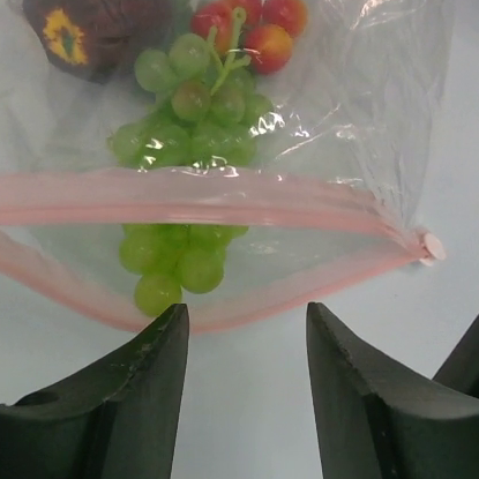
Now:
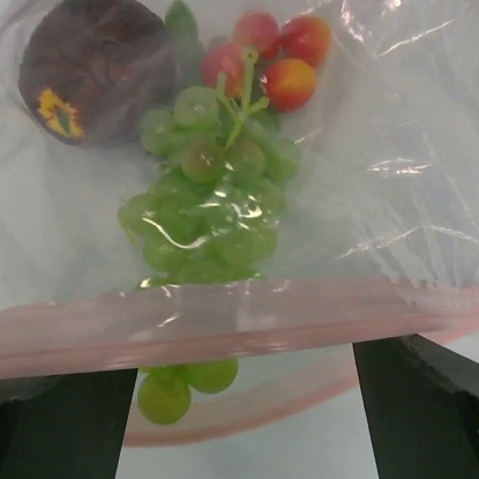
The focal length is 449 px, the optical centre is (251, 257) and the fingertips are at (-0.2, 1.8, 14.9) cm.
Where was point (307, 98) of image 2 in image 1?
[284, 63]
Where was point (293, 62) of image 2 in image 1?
[275, 29]
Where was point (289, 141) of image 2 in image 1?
[264, 98]
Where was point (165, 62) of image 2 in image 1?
[165, 9]
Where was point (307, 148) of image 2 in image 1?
[278, 108]
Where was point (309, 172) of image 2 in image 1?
[279, 128]
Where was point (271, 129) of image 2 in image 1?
[249, 87]
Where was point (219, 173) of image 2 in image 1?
[204, 115]
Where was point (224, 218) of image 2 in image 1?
[206, 153]
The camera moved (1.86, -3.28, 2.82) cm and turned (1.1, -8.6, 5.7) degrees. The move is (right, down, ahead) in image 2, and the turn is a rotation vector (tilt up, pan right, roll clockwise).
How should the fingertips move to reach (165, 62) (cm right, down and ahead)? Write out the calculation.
Same point in image 1: (165, 9)
Lens distortion: small
Without the rotation = (165, 9) rotated by (-1.1, 8.6, -5.7) degrees = (211, 31)
Parallax in x = 211 - 165 = 46 px
Pixels from centre = 211 - 251 = -40 px
Depth = (focal length × move right - pixels from centre × move ahead) / parallax = (449 × 1.86 - (-40) × 2.82) / 46 = (835.14 - (-112.8)) / 46 = 947.94 / 46 = 20.6 cm
Right of the camera = (x - centre x) × depth / focal length = (165 - 251) × 20.6 / 449 = -3.9 cm
Down from the camera = (y - centre y) × depth / focal length = (62 - 257) × 20.6 / 449 = -8.9 cm
Offset = (right, down, depth) - fingertips = (-3.9, -8.9, 20.6) - (-0.2, 1.8, 14.9) = (-3.7, -10.7, 5.7) cm
Would closing now pinch that exact spot? no
